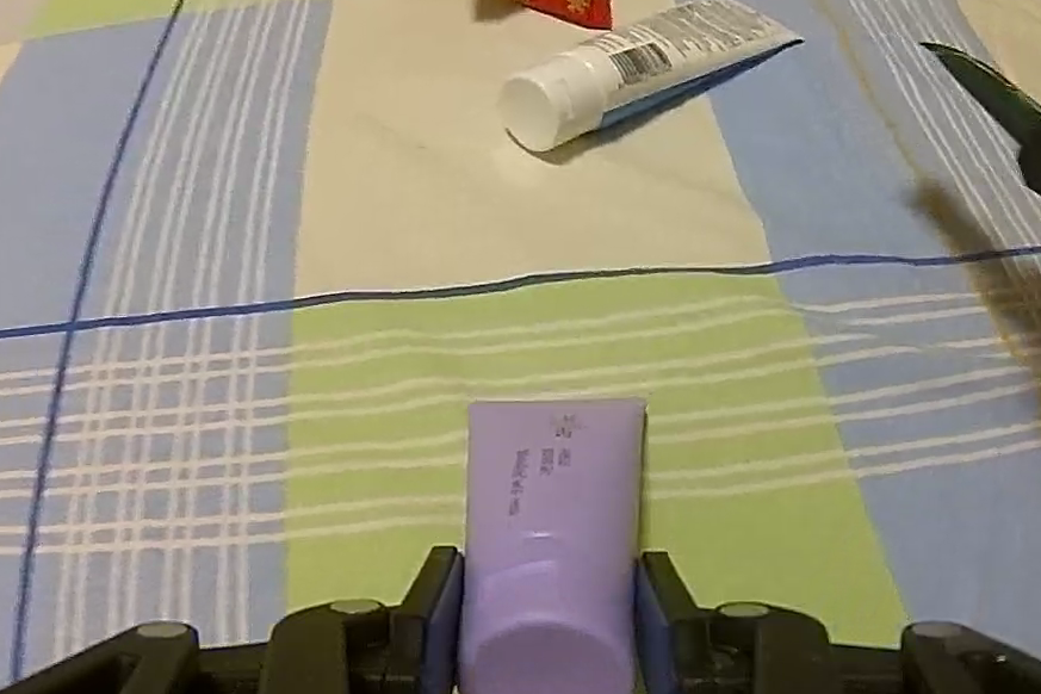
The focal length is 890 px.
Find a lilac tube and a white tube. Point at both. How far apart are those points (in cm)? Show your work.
Lilac tube: pixel (552, 549), depth: about 13.1 cm
White tube: pixel (639, 66), depth: about 28.9 cm
Offset in the image plane: about 13.0 cm
Depth offset = 28.9 - 13.1 = 15.8 cm
Total distance = sqrt(offset in the image plane^2 + depth offset^2) = sqrt(13.0^2 + 15.8^2) = 20.5 cm
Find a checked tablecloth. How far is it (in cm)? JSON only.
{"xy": [192, 262], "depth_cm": 25.9}
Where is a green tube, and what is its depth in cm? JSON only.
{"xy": [985, 84], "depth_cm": 22.2}
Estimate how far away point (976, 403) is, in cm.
23.7
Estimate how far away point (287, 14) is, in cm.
33.8
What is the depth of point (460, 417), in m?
0.23
